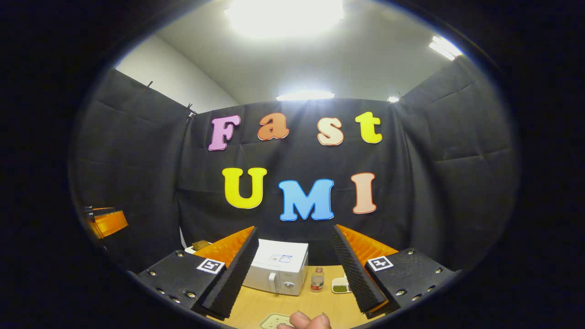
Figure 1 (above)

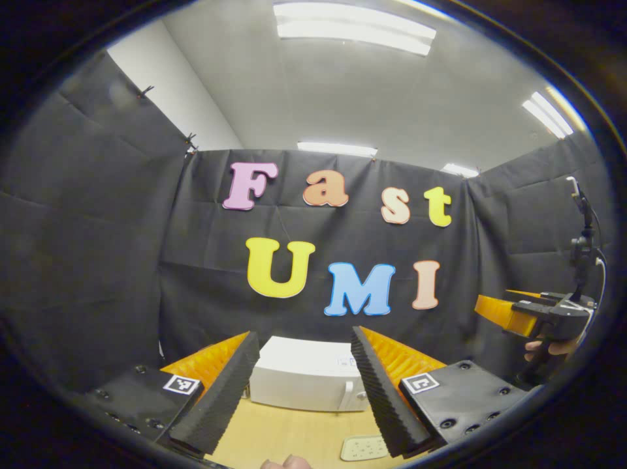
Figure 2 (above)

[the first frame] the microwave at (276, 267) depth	17 in
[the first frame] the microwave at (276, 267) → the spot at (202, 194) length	32 in
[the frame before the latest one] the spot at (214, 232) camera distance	33 in
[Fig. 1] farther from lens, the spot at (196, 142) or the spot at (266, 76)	The spot at (266, 76)
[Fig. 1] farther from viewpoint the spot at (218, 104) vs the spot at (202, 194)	The spot at (218, 104)
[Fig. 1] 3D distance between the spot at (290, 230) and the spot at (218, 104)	105 in
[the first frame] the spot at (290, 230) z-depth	32 in
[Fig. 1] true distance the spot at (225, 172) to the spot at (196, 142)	17 in
